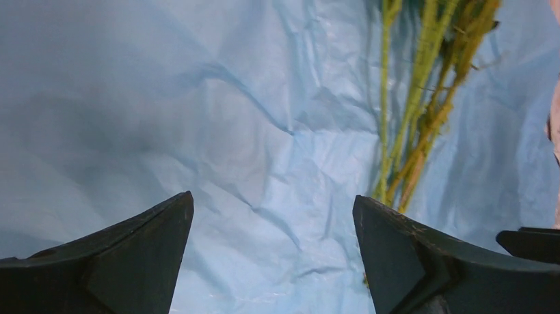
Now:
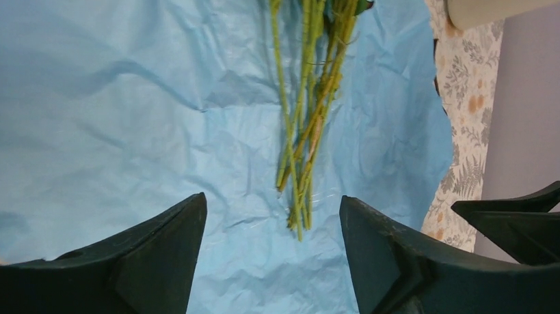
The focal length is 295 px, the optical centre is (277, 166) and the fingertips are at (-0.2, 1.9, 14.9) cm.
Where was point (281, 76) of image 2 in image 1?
[384, 101]
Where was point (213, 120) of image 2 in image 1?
[301, 145]
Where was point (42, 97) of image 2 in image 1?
[120, 97]
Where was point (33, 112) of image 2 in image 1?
[102, 114]
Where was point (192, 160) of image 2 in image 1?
[269, 190]
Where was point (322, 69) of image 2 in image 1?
[430, 96]
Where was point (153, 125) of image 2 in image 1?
[232, 145]
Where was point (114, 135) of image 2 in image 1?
[187, 152]
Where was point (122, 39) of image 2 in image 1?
[214, 38]
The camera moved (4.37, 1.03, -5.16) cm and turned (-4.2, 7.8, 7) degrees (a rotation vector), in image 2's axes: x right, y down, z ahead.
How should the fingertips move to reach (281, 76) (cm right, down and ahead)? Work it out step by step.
Same point in image 1: (384, 101)
Lens distortion: small
Corrected for the turn = (384, 101) rotated by (4.2, -7.8, -7) degrees = (332, 71)
Disparity in x = 332 - 281 = 51 px
Pixels from centre = 332 - 277 = 55 px
Depth = (focal length * move right - pixels from centre * move ahead) / disparity = (295 * 4.37 - 55 * (-5.16)) / 51 = (1289.15 - (-283.8)) / 51 = 1572.95 / 51 = 30.8 cm
Right of the camera = (x - centre x) * depth / focal length = (281 - 277) * 30.8 / 295 = 0.4 cm
Down from the camera = (y - centre y) * depth / focal length = (76 - 166) * 30.8 / 295 = -9.4 cm
Offset = (right, down, depth) - fingertips = (0.4, -9.4, 30.8) - (-0.2, 1.9, 14.9) = (0.6, -11.3, 15.9) cm
Between the fingers? no
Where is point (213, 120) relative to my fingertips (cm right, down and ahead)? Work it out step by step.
Same point in image 1: (301, 145)
Lens distortion: small
Corrected for the turn = (301, 145) rotated by (4.2, -7.8, -7) degrees = (257, 123)
Disparity in x = 257 - 213 = 44 px
Pixels from centre = 257 - 277 = -20 px
Depth = (focal length * move right - pixels from centre * move ahead) / disparity = (295 * 4.37 - (-20) * (-5.16)) / 44 = (1289.15 - 103.2) / 44 = 1185.95 / 44 = 27.0 cm
Right of the camera = (x - centre x) * depth / focal length = (213 - 277) * 27.0 / 295 = -5.9 cm
Down from the camera = (y - centre y) * depth / focal length = (120 - 166) * 27.0 / 295 = -4.2 cm
Offset = (right, down, depth) - fingertips = (-5.9, -4.2, 27.0) - (-0.2, 1.9, 14.9) = (-5.7, -6.1, 12.1) cm
Between the fingers? no
